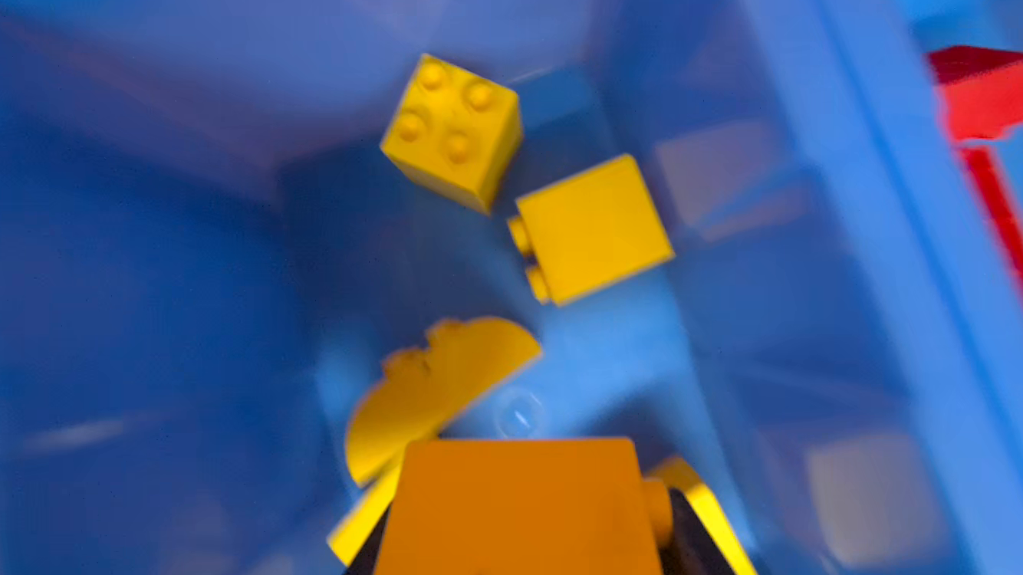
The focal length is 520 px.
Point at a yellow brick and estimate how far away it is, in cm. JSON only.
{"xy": [588, 228], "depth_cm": 15.7}
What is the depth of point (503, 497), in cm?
8.1
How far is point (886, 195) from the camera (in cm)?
8.0
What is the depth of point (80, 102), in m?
0.115
